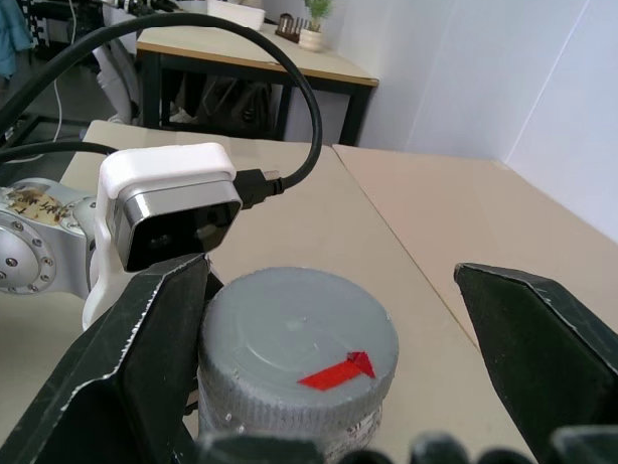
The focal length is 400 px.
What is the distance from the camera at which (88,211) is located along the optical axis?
0.21m

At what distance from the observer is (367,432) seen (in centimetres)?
8.1

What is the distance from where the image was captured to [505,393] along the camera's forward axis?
82 mm

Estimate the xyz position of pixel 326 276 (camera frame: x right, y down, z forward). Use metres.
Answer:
(0.004, 0.011, 0.103)

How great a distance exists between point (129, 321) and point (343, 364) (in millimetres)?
41

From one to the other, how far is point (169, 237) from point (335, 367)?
0.291 feet

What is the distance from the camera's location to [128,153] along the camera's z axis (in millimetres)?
127

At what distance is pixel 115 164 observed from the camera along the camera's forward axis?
125 millimetres

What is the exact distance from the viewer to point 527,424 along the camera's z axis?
2.95 inches

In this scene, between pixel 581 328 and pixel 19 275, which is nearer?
pixel 581 328

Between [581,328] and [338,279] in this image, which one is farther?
[338,279]

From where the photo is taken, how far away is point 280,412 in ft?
0.23

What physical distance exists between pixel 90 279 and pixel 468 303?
0.19 m

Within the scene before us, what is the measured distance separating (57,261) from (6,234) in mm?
27

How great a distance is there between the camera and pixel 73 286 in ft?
0.72

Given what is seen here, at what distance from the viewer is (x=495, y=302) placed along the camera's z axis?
85mm

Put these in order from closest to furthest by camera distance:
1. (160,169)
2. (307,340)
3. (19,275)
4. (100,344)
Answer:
(100,344), (307,340), (160,169), (19,275)

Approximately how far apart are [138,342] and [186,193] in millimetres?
82

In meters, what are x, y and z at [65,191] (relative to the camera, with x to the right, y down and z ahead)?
(-0.142, -0.024, 0.227)

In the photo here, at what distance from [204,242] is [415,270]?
34.8cm

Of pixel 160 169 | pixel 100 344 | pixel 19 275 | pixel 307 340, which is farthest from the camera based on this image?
pixel 19 275

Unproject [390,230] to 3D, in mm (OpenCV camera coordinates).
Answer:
(107, -2, 531)

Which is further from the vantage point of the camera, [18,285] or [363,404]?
[18,285]
